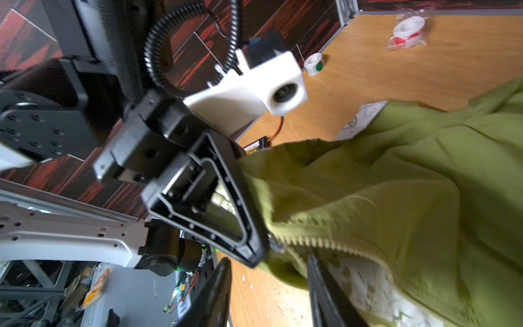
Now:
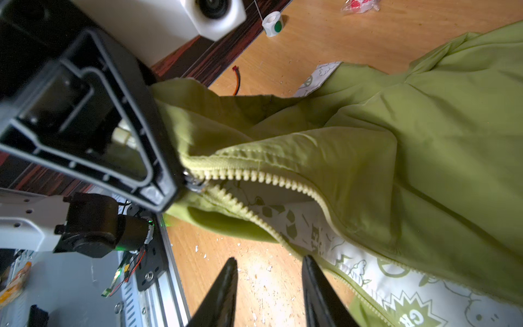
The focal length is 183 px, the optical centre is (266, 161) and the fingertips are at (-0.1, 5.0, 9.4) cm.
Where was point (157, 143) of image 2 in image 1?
[249, 212]
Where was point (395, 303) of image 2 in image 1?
out of view
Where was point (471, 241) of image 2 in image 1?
out of view
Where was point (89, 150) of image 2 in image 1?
[193, 208]
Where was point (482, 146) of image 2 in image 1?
out of view
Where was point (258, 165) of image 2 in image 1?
[329, 233]
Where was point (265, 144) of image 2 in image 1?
[332, 210]
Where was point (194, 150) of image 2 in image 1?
[274, 216]
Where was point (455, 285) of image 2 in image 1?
out of view
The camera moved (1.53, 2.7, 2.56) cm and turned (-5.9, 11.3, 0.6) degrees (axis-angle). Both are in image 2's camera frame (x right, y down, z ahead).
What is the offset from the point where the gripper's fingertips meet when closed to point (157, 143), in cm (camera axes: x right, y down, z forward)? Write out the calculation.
In image 1: (249, 212)
Lens distortion: small, but non-square pixels can throw off triangulation
Depth: about 7.5 cm
Right of the camera = (x - centre x) * depth / focal length = (157 - 266) * 7.5 / 183 = -4.5 cm
Down from the camera = (y - centre y) * depth / focal length = (143 - 161) * 7.5 / 183 = -0.7 cm
Offset = (right, down, depth) - fingertips = (-4.5, -0.7, 7.5) - (-0.1, 5.0, 9.4) = (-4.4, -5.7, -1.9) cm
Between the fingers? no
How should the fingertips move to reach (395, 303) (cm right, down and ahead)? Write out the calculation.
In image 1: out of view, so can't triangulate
Depth: about 17.6 cm
Right of the camera: about 12.3 cm
Down from the camera: about 12.8 cm
Offset = (right, down, depth) - fingertips = (12.3, 12.8, 17.6) - (-0.1, 5.0, 9.4) = (12.4, 7.8, 8.2) cm
Between the fingers? no
